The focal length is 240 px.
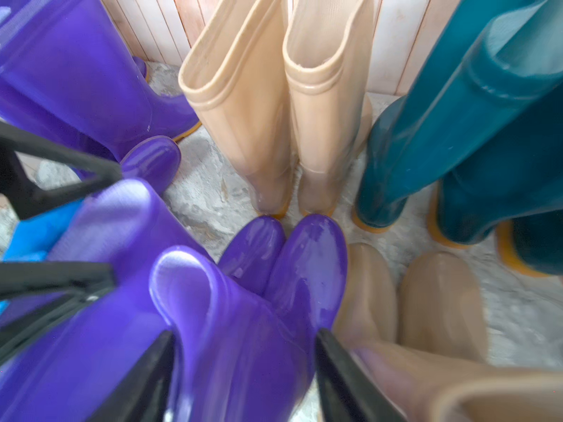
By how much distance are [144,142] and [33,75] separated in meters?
0.16

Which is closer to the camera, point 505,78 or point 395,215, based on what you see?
point 505,78

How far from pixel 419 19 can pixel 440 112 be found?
335 millimetres

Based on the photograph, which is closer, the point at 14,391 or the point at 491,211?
the point at 14,391

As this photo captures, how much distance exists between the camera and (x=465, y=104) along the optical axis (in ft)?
0.53

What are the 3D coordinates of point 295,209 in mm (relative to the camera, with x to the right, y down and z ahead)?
(19, -3, 406)

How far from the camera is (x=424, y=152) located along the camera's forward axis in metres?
0.21

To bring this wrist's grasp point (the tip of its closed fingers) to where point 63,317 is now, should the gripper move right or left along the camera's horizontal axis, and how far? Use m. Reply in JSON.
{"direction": "left", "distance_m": 0.091}

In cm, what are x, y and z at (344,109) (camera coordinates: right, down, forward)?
(4.9, -7.7, 20.2)

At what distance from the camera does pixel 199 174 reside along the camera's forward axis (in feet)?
1.52

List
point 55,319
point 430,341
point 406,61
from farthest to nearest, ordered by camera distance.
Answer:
point 406,61 → point 430,341 → point 55,319

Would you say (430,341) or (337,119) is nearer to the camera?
(337,119)

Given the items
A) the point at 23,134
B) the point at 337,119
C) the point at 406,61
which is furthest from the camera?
the point at 406,61

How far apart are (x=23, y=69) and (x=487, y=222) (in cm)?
57.2

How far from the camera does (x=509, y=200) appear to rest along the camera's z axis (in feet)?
0.84

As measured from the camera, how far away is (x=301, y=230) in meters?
0.30

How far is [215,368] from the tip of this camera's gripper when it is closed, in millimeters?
15

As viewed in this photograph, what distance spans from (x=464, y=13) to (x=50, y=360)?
368 millimetres

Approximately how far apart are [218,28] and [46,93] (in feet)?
0.94

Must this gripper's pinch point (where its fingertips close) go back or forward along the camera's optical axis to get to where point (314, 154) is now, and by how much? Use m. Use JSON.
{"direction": "forward", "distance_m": 0.132}

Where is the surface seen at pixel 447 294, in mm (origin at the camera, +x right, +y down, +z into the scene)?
(179, 85, 292)

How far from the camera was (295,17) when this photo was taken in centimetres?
17.1

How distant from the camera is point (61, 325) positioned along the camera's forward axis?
108 mm

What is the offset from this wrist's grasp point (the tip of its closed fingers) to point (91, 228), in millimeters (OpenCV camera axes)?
(-96, -40, 26)

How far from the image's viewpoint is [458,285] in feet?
0.97

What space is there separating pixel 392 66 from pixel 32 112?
60.2 centimetres

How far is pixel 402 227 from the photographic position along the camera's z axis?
0.38 m
